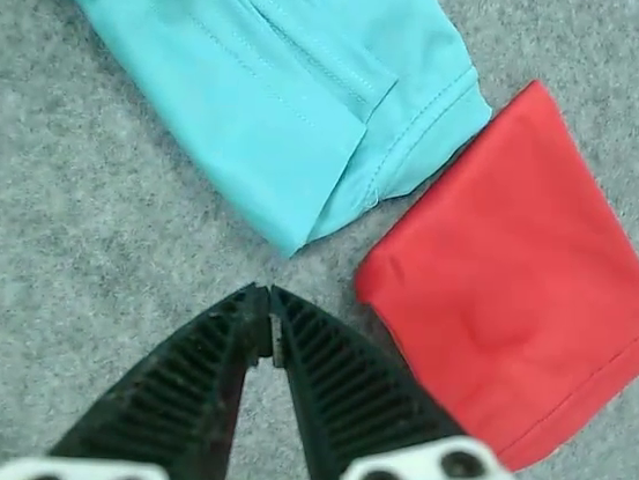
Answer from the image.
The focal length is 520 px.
The estimated depth of the spot at (x=514, y=37) from the camera is 0.261 m.
As far as I can tell, the spot at (x=123, y=250) is 0.215 m from the camera.
Relative to the camera, the red shirt near (x=510, y=304) sits at a depth of 0.270 m.
The range offset of the spot at (x=632, y=14) beyond the spot at (x=454, y=88) is 0.046 m.
Along the camera's viewing axis, the spot at (x=97, y=66) is 0.198 m out.
Looking through the camera, the spot at (x=322, y=26) is about 0.224 m away.
The distance from the camera to the spot at (x=333, y=81) is 0.230 m.
